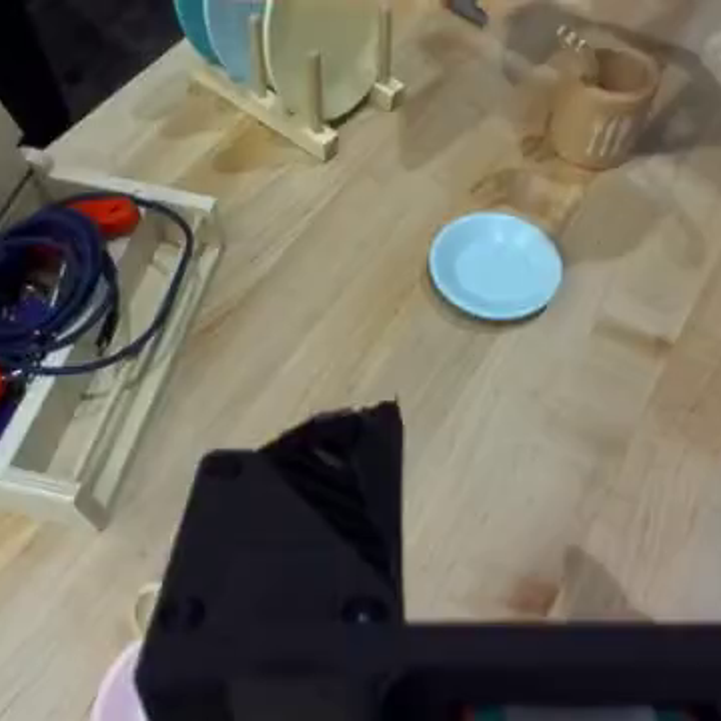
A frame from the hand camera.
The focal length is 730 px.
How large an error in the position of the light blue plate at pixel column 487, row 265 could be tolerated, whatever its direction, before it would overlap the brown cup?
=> roughly 74 mm
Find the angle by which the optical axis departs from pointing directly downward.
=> roughly 31 degrees
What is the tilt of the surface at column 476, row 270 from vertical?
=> roughly 88 degrees
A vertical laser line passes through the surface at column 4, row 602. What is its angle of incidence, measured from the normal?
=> roughly 0 degrees
